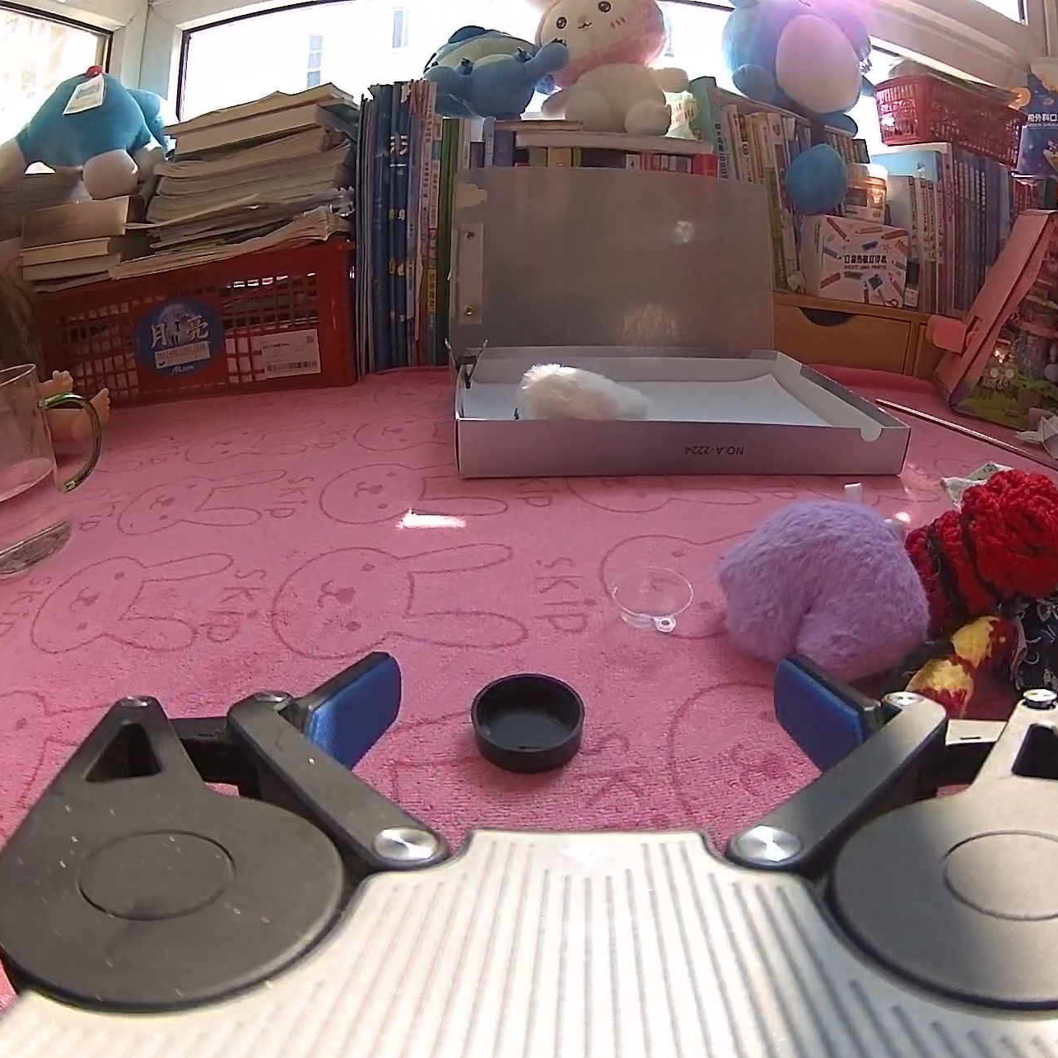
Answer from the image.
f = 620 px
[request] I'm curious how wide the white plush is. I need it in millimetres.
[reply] That'd be about 29 mm.
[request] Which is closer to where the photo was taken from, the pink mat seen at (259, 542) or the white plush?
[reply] Going with the pink mat.
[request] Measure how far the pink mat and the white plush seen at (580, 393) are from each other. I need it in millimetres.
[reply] Just about 187 mm.
